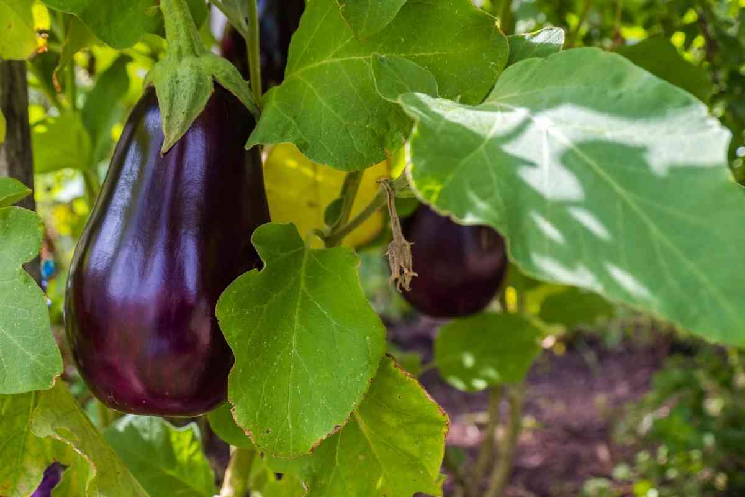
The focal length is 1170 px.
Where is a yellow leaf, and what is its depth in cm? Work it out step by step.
Position in the image: (316, 192)
Opposite edges: (264, 173), (384, 217)
Apparent span = √((384 - 264)² + (217 - 173)²) = 128 px
Actual span ≈ 8.6 cm
Depth = focal length · actual span / apparent span = 1170 · 8.6 / 128 = 78.6 cm
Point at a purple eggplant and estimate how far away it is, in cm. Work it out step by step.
Position in the image: (165, 260)
Opposite edges: (130, 412), (216, 86)
Apparent span = √((216 - 130)² + (412 - 86)²) = 337 px
Actual span ≈ 16.4 cm
Depth = focal length · actual span / apparent span = 1170 · 16.4 / 337 = 56.9 cm
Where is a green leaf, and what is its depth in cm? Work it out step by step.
Position in the image: (297, 342)
Opposite edges: (295, 228), (295, 454)
Apparent span = 454 - 228 = 226 px
Actual span ≈ 10.8 cm
Depth = focal length · actual span / apparent span = 1170 · 10.8 / 226 = 55.9 cm
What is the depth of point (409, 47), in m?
0.56
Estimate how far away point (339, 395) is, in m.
0.55
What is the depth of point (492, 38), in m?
0.56
